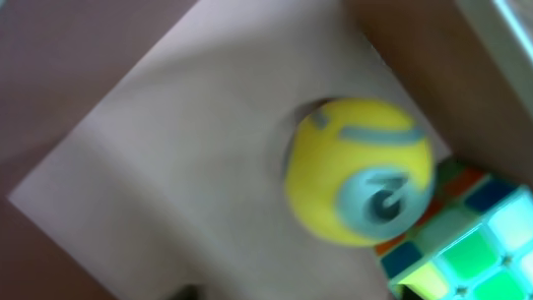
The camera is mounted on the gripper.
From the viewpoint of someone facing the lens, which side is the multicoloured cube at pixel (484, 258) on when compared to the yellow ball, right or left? Left
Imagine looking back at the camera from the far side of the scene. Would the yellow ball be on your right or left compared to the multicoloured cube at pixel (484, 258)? Right
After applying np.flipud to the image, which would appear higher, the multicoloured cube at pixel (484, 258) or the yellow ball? The multicoloured cube
